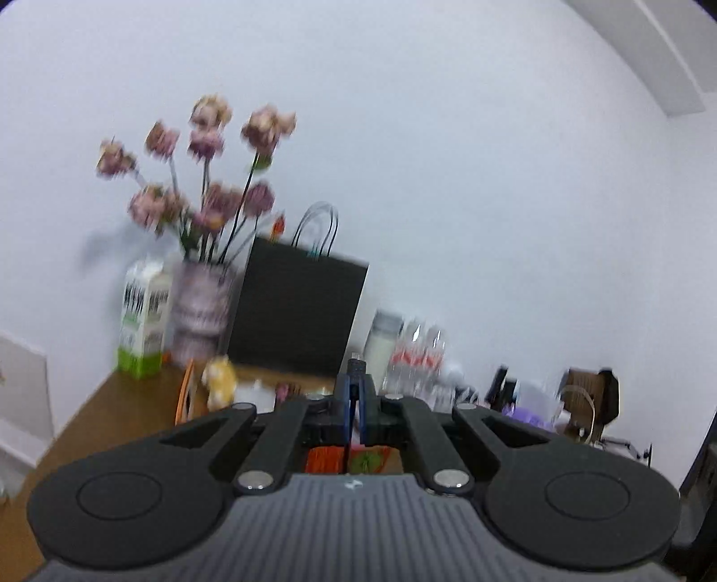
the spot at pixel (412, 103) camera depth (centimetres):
77.6
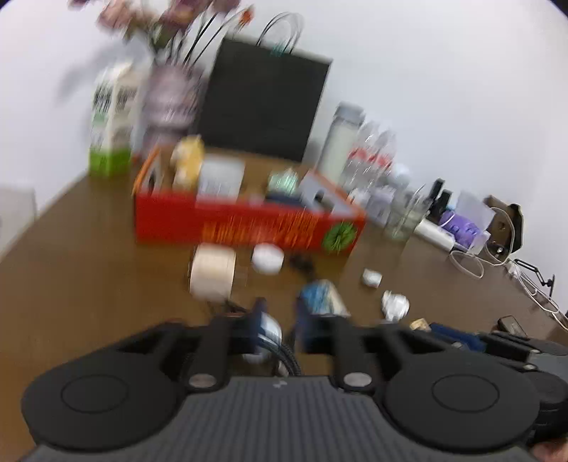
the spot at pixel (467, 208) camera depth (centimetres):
63.2
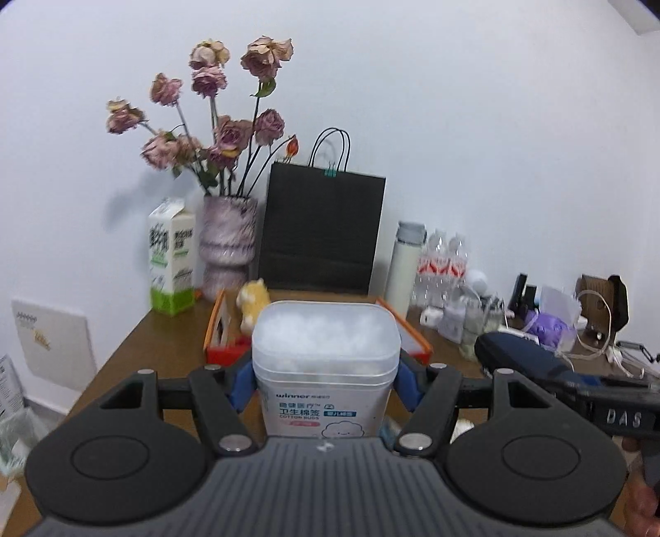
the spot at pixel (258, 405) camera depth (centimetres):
36.9
